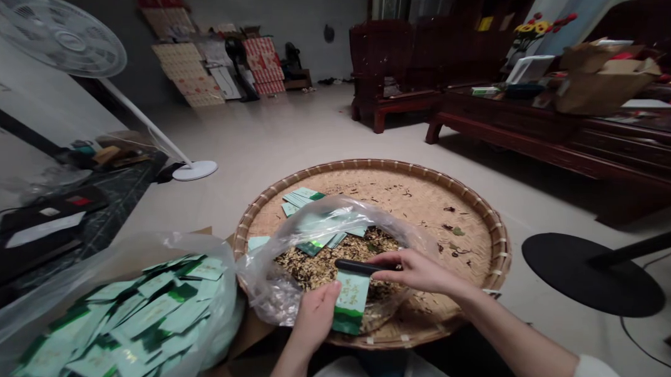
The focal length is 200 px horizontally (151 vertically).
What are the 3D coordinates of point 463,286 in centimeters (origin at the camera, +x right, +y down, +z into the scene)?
(16.7, 17.0, 24.9)

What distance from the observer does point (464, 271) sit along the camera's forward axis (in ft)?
1.373

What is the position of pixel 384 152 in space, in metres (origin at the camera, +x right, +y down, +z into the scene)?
(0.459, -0.446, 1.806)

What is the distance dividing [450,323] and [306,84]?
17.655 ft

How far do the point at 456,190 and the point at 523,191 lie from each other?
1222 mm

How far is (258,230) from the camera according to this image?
0.603 m

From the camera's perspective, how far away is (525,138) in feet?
3.725

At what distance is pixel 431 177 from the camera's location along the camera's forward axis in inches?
25.84

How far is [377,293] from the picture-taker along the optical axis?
0.379 m

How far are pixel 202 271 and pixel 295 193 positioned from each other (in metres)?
0.388

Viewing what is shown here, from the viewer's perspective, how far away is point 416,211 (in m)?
0.587

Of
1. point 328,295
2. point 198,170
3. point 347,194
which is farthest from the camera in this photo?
point 198,170

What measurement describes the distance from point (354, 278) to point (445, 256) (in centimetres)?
27.4

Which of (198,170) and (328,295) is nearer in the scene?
(328,295)

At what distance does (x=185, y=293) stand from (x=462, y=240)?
2.192ft

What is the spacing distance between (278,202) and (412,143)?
160.7 centimetres

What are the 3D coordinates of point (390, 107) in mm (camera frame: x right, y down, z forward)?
(505, -974, 1785)

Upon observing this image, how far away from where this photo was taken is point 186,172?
5.709 feet

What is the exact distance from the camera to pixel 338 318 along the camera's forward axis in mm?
292

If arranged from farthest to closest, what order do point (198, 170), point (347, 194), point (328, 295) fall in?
point (198, 170)
point (347, 194)
point (328, 295)

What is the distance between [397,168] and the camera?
0.729 metres
